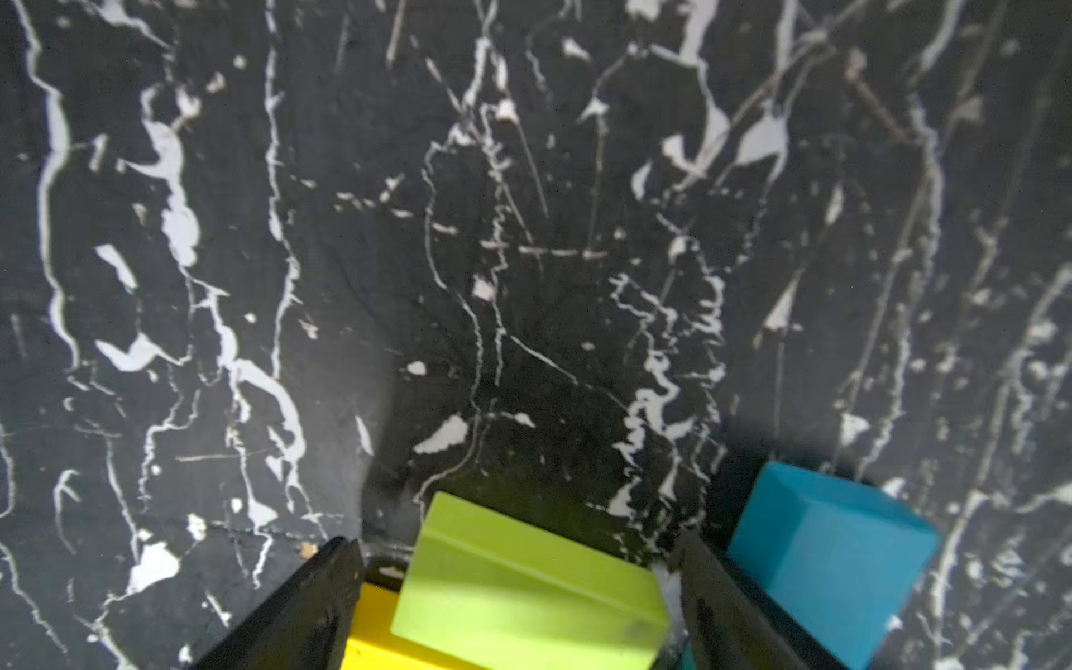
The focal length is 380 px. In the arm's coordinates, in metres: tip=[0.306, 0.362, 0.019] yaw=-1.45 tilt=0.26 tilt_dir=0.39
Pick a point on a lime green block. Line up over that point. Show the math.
Lime green block: at (529, 592)
Spot straight below the gripper: (525, 553)
Error right in the image ≈ 0.002 m
Error up in the image ≈ -0.001 m
Image right, in the arm's axes = (cos(yaw), sin(yaw)) = (cos(-1.45), sin(-1.45)) = (0.121, -0.993)
Image up, in the arm's axes = (-sin(yaw), cos(yaw)) = (0.993, 0.121)
Move = error right × image right + error up × image up = 0.002 × (0.121, -0.993) + (-0.001) × (0.993, 0.121) = (-0.001, -0.002) m
Target = tip + move = (0.306, 0.362) + (-0.001, -0.002) = (0.305, 0.360) m
Length of the move = √((-0.001)² + (-0.002)²) = 0.002 m
Lined up before the move (within 0.02 m)? 0.002 < 0.02, so yes
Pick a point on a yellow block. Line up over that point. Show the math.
Yellow block: at (371, 638)
Spot straight below the gripper: (525, 553)
Error right in the image ≈ -0.037 m
Error up in the image ≈ -0.018 m
Image right, in the arm's axes = (cos(yaw), sin(yaw)) = (cos(-1.45), sin(-1.45)) = (0.121, -0.993)
Image up, in the arm's axes = (-sin(yaw), cos(yaw)) = (0.993, 0.121)
Move = error right × image right + error up × image up = -0.037 × (0.121, -0.993) + (-0.018) × (0.993, 0.121) = (-0.022, 0.035) m
Target = tip + move = (0.306, 0.362) + (-0.022, 0.035) = (0.284, 0.397) m
Length of the move = √((-0.022)² + 0.035²) = 0.041 m
Lined up before the move (within 0.02 m)? 0.041 ≥ 0.02, so no
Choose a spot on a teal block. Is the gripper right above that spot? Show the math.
Teal block: at (830, 557)
Spot straight below the gripper: (525, 553)
Error right in the image ≈ 0.062 m
Error up in the image ≈ 0.015 m
Image right, in the arm's axes = (cos(yaw), sin(yaw)) = (cos(-1.45), sin(-1.45)) = (0.121, -0.993)
Image up, in the arm's axes = (-sin(yaw), cos(yaw)) = (0.993, 0.121)
Move = error right × image right + error up × image up = 0.062 × (0.121, -0.993) + 0.015 × (0.993, 0.121) = (0.022, -0.060) m
Target = tip + move = (0.306, 0.362) + (0.022, -0.060) = (0.328, 0.302) m
Length of the move = √(0.022² + (-0.060)²) = 0.064 m
Lined up (within 0.02 m)? 0.064 ≥ 0.02, so no
